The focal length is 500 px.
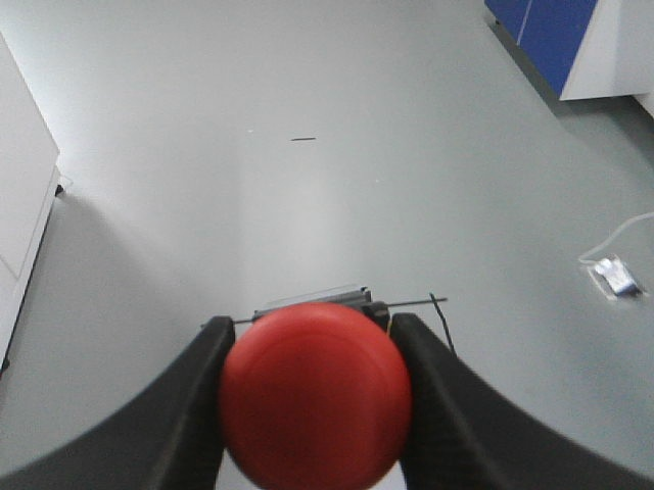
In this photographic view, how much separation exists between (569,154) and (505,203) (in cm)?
35.7

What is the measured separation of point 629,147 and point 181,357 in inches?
80.23

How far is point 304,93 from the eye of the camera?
6.662ft

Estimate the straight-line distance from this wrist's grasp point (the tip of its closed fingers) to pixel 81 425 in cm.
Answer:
124.0

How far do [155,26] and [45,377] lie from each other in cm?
176.9

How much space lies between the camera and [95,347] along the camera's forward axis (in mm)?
1289

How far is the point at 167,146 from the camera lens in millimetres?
1819

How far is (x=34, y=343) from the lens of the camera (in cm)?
129.8

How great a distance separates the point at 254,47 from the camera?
7.467 ft

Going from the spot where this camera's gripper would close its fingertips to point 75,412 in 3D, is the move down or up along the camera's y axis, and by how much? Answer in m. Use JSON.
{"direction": "down", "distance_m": 0.409}

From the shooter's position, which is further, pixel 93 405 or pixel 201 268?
pixel 201 268

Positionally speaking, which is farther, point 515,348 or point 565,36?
point 565,36

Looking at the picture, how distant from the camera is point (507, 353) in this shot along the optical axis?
125.9 cm

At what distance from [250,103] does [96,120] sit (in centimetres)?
58.5

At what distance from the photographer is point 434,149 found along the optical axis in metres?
1.785

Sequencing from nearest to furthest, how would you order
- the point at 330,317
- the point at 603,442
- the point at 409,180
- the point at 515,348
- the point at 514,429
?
the point at 514,429
the point at 330,317
the point at 603,442
the point at 515,348
the point at 409,180

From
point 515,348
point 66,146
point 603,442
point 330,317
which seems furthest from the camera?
point 66,146

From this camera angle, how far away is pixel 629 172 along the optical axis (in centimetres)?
169.1

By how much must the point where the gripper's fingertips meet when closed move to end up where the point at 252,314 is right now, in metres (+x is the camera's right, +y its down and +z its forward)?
(-0.170, 0.218, 1.246)

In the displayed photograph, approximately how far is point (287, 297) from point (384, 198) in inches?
18.79

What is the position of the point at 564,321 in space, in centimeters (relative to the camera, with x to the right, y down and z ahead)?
(64.5, 25.4, 132.0)

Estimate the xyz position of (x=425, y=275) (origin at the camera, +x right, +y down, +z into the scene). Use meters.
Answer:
(0.309, 0.146, 1.421)

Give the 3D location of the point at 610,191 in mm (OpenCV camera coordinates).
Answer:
(944, -103, 1633)

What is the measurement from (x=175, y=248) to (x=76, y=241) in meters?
0.306

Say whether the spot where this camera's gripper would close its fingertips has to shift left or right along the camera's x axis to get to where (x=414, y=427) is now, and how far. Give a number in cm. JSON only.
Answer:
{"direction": "right", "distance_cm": 1.9}

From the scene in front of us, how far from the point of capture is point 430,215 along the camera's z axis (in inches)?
61.94

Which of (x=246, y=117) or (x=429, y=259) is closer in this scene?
(x=429, y=259)
